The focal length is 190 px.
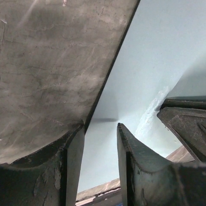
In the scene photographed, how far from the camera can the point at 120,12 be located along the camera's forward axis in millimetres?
110

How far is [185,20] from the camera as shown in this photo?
140 millimetres

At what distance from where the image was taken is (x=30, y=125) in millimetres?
124

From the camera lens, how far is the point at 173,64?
16.4 cm

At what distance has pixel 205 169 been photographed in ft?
0.108

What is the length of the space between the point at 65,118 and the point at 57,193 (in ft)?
0.222

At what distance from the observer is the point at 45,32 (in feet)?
0.311

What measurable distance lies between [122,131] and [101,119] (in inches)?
1.60

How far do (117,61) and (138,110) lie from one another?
0.212ft

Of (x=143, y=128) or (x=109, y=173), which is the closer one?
(x=143, y=128)

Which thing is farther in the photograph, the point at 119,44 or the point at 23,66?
the point at 119,44

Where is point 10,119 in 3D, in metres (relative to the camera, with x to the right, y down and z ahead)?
(-0.057, 0.010, 0.114)

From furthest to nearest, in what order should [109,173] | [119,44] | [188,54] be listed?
1. [109,173]
2. [188,54]
3. [119,44]

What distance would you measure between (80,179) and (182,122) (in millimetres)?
120

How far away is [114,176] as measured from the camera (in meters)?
0.240

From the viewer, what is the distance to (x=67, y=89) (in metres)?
0.123

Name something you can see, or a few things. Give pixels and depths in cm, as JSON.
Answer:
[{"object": "envelope", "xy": [166, 51], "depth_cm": 15.0}]

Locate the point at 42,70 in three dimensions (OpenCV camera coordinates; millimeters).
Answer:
(-34, -18, 106)
